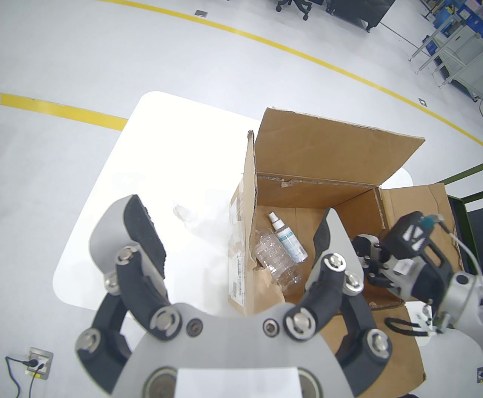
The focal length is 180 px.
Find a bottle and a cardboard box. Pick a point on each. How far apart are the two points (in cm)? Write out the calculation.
Bottle: pixel (284, 232), depth ≈ 43.4 cm
Cardboard box: pixel (306, 165), depth ≈ 33.4 cm
Offset across the image ≈ 14.4 cm
Depth offset = 43.4 − 33.4 = 10.0 cm
Total distance = √(offset across the image² + depth offset²) = √(14.4² + 10.0²) = 17.5 cm
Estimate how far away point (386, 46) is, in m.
2.532
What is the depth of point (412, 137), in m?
0.293
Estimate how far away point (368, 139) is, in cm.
29.1
